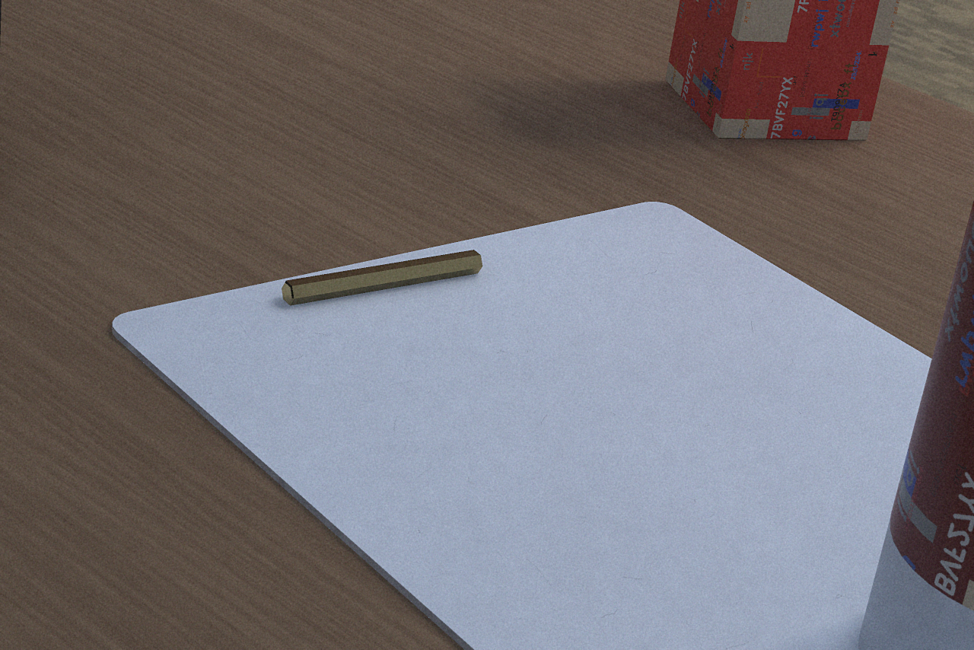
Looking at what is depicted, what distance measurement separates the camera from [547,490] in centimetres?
63.3

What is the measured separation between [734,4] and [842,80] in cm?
6.2

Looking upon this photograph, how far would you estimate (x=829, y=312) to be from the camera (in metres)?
0.769

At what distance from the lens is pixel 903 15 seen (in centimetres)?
411.9

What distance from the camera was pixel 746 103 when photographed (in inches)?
35.82

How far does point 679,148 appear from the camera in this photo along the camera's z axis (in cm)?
89.9

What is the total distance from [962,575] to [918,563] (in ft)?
0.050

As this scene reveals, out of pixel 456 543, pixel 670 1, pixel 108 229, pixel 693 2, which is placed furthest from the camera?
pixel 670 1

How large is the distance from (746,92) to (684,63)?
0.051 m

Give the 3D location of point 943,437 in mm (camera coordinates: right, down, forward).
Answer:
(116, 28, 530)

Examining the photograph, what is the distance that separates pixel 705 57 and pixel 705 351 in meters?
0.237

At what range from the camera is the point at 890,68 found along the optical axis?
3825mm

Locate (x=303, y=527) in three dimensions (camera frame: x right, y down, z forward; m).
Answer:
(-0.053, 0.058, 0.602)

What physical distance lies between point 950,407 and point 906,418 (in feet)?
0.592

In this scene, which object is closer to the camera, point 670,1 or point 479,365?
point 479,365

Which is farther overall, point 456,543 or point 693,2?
point 693,2

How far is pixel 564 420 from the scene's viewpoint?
0.672 meters

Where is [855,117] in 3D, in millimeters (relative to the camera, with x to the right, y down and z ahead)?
(164, -92, 929)

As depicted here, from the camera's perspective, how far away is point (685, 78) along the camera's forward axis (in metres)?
0.947

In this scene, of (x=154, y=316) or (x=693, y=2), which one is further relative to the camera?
(x=693, y=2)

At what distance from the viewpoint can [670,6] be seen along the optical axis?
42.10 inches

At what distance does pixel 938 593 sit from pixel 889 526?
0.030 meters

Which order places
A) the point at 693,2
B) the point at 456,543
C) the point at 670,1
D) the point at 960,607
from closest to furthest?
the point at 960,607, the point at 456,543, the point at 693,2, the point at 670,1
